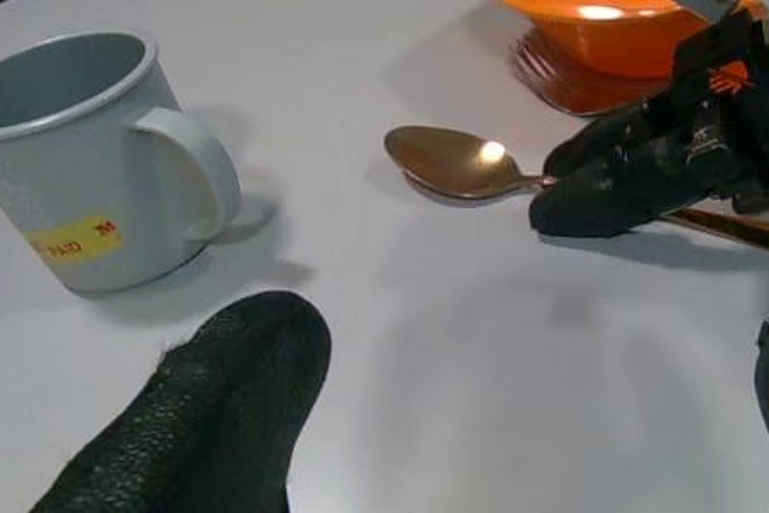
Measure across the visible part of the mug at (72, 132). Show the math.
Actual span ≈ 9.7 cm
Opposite edges: (19, 52), (167, 273)
Span in pixels = √((167 - 19)² + (273 - 52)²) = 266 px
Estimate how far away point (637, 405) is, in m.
0.21
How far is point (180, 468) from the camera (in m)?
0.06
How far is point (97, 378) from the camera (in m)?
0.24
